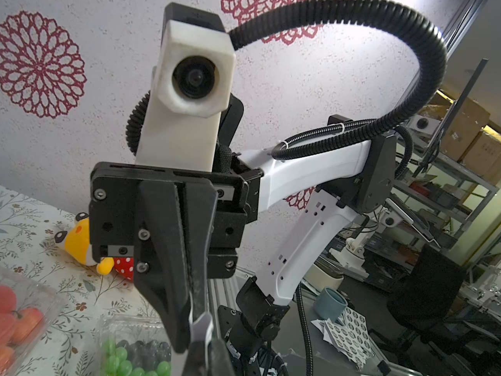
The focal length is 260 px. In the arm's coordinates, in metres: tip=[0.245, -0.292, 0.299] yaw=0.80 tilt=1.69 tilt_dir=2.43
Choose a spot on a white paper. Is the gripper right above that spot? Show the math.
White paper: pixel (201, 325)
Where the gripper would land: below the image
Gap right in the image ≈ -0.006 m
Gap up in the image ≈ 0.007 m
Image right, in the arm's axes = (cos(yaw), sin(yaw)) = (cos(0.80), sin(0.80)) = (0.697, 0.717)
Image up, in the arm's axes = (-sin(yaw), cos(yaw)) = (-0.717, 0.697)
Move = gap right × image right + gap up × image up = -0.006 × (0.697, 0.717) + 0.007 × (-0.717, 0.697) = (-0.009, 0.001) m
New position = tip + move = (0.245, -0.292) + (-0.009, 0.001) = (0.236, -0.291) m
Distance to move = √((-0.009)² + 0.001²) = 0.009 m
Lined up (within 0.02 m)? 0.009 < 0.02, so yes
